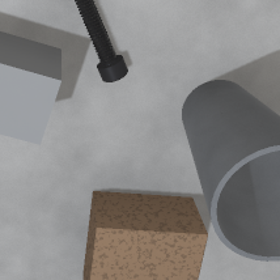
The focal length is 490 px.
does point (x=127, y=147) sit closer to the lens than the block seen at (x=0, y=82) does
(yes/no)
No
Let me know the depth of the bolt seen at (x=96, y=28).
0.303 m
What's the as-the-crow-flies distance from the block seen at (x=0, y=82) to the bolt seen at (x=96, y=28)?
0.074 m
Which one is closer up, point (x=204, y=153) or point (x=63, y=125)?
Point (x=204, y=153)
Is distance camera to the cup seen at (x=268, y=187) smaller than 0.7 m? (yes/no)
Yes
